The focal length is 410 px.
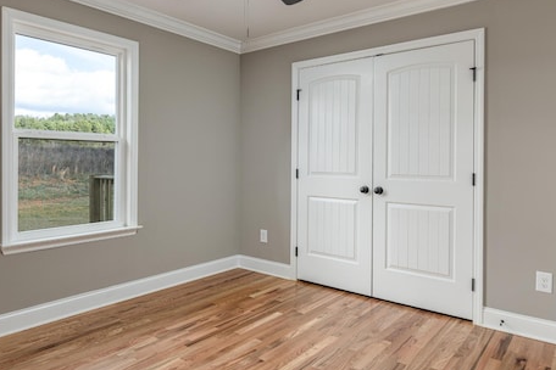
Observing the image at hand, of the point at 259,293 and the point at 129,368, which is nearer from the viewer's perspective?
the point at 129,368

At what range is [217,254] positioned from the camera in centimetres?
433

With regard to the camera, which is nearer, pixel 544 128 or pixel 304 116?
pixel 544 128

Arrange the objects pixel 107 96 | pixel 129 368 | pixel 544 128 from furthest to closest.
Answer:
pixel 107 96 > pixel 544 128 > pixel 129 368

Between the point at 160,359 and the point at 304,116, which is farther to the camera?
the point at 304,116

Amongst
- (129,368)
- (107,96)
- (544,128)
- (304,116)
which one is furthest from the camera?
(304,116)

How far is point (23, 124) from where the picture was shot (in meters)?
2.82

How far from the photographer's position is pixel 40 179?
295 cm

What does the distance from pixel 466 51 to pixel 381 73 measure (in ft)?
2.19

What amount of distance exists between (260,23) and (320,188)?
165 centimetres

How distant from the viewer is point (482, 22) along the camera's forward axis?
3034mm

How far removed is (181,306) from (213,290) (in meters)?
0.46

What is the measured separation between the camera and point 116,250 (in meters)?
3.40

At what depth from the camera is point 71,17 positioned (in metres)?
2.97

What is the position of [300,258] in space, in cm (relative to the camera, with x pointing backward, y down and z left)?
(-413, 72, -21)

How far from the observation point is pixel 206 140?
4.14 meters

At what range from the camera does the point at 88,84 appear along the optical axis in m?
3.22

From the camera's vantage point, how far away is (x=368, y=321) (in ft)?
10.3

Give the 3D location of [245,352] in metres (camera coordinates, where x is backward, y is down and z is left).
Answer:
(-2.60, 1.03, 0.20)

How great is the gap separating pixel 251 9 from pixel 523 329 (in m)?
3.13

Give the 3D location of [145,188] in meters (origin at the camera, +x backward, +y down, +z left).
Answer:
(-3.60, 0.02, 1.17)

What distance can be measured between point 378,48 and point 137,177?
2350mm

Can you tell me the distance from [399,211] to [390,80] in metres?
1.09
